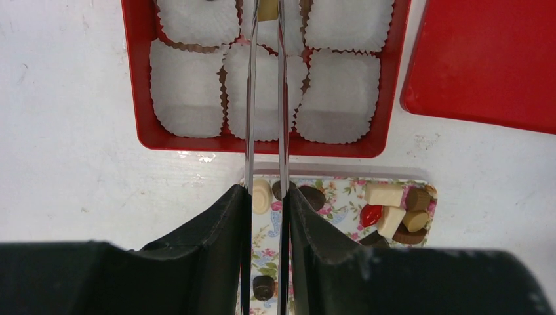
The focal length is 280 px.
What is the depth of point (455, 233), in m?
0.33
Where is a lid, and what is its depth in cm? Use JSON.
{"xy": [481, 77], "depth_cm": 26.6}
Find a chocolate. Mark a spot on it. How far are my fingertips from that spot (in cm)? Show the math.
Where the fingertips would meet: pixel (266, 193), depth ≈ 14.9 cm
Chocolate: pixel (319, 200), depth ≈ 30.1 cm
Forward = object depth − fingertip depth = 30.1 − 14.9 = 15.2 cm
Right of the fingertips ≈ 5.1 cm
Down from the fingertips ≈ 2.5 cm
Total distance = √(forward² + right² + down²) = √(15.2² + 5.1² + 2.5²) = 16.2 cm
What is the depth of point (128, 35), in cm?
19.6
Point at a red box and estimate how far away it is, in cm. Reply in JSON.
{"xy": [219, 144], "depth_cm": 24.3}
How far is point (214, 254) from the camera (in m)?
0.08
